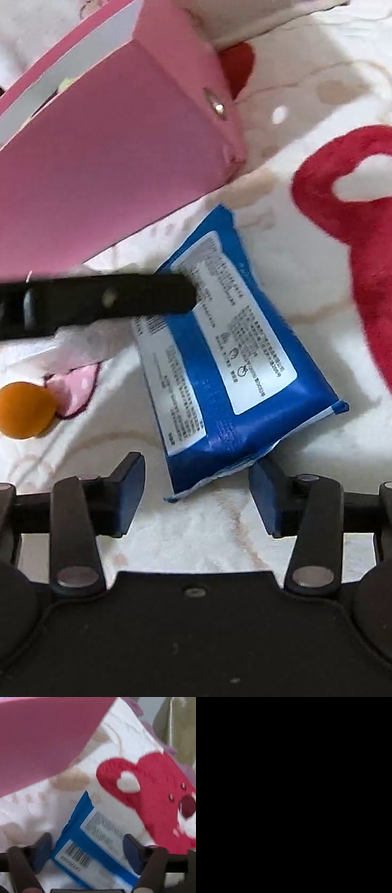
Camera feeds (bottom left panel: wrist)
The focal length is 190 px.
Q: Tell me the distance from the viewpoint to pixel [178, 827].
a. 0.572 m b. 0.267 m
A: b
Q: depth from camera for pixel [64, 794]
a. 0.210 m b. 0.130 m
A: a
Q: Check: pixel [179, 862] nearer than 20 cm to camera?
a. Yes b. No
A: a
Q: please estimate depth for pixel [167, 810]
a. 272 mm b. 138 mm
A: a
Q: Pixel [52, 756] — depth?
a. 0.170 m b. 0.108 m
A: a
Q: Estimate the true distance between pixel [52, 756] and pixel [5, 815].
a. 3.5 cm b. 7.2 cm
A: b
